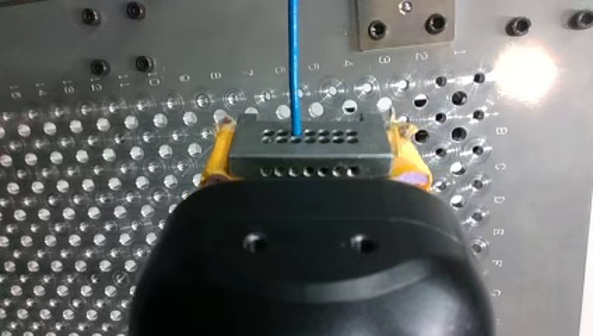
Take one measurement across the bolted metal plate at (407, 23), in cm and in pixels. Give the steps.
Physical size: about 5.1 cm
Edge pixels: (357, 25), (453, 25)
Apparent size = 453 - 357 = 96 px
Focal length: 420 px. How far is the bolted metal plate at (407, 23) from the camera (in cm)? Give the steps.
Depth = focal length * physical size / apparent size = 420 * 5.1 / 96 = 22.3 cm
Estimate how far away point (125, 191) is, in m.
0.29
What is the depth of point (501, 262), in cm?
25.5
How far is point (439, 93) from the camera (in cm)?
23.7
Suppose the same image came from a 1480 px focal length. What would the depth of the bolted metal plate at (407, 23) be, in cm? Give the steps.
Depth = focal length * physical size / apparent size = 1480 * 5.1 / 96 = 78.6 cm
